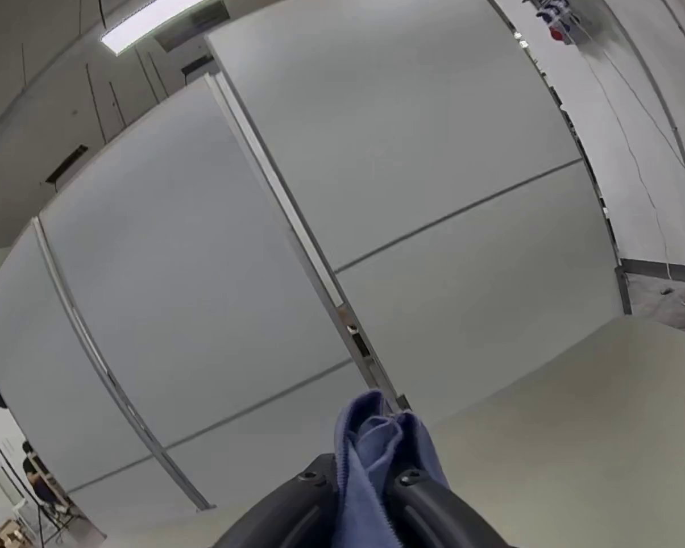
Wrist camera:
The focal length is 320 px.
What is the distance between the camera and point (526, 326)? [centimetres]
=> 111.7 centimetres
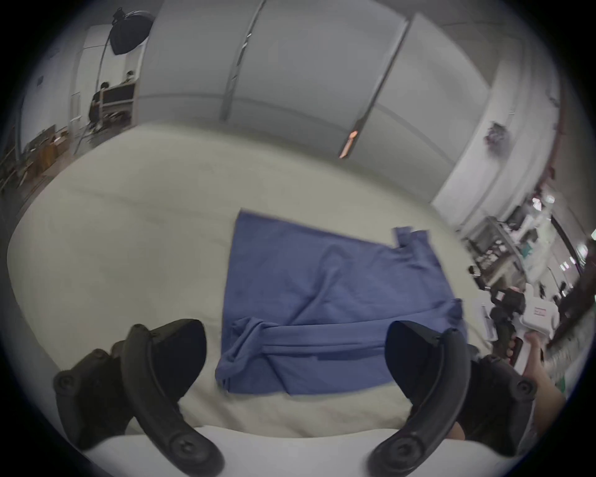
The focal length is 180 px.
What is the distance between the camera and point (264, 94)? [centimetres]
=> 98.5 centimetres
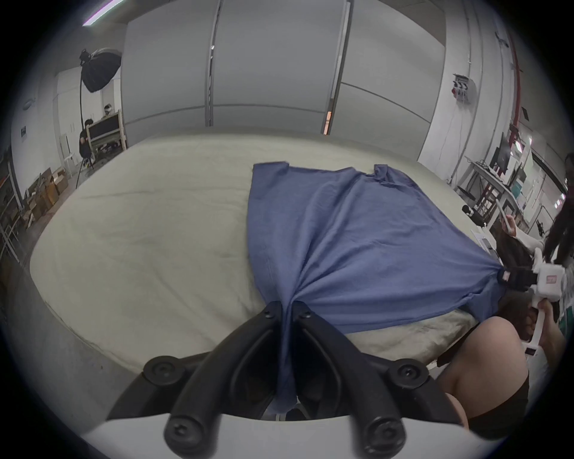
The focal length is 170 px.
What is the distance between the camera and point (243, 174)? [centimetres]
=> 40.1 centimetres
